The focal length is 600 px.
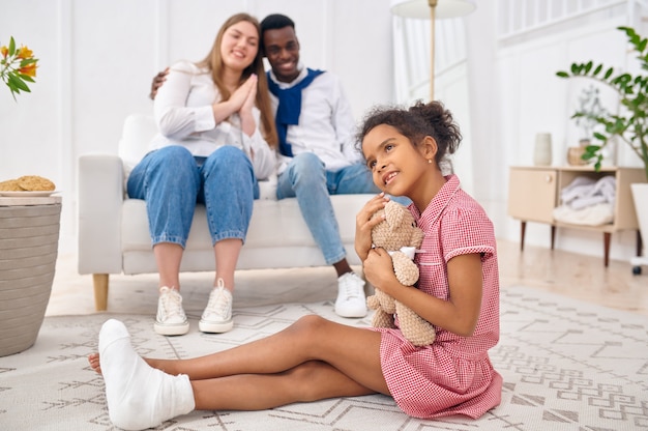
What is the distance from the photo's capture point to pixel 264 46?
92.9 inches

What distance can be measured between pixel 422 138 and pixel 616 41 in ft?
9.70

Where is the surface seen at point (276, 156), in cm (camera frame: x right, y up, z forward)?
(-19, 23, 240)

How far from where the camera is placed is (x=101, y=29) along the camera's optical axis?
11.5 ft

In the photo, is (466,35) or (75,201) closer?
(75,201)

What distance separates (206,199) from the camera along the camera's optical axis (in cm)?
186

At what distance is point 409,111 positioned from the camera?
46.4 inches

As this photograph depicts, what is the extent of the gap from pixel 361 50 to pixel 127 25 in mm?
1590

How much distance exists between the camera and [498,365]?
58.2 inches

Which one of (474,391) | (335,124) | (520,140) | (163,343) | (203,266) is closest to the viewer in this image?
(474,391)

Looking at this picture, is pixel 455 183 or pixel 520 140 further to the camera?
pixel 520 140

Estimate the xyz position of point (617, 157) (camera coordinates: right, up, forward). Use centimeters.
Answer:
(171, 34, 350)

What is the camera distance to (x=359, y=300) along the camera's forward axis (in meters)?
1.97

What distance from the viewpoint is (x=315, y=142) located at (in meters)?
2.46

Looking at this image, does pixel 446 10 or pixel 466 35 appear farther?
pixel 466 35

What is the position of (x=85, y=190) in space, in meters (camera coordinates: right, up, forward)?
(-0.78, 0.08, 1.96)

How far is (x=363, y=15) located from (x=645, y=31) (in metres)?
1.79

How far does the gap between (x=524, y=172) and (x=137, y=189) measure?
2.63 m

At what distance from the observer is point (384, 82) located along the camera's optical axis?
4324 mm

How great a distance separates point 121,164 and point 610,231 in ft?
8.26

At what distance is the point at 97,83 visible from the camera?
11.6 ft

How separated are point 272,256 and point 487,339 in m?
1.14

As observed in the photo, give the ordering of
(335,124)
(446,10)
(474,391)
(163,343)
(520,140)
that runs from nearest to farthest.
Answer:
(474,391)
(163,343)
(335,124)
(446,10)
(520,140)
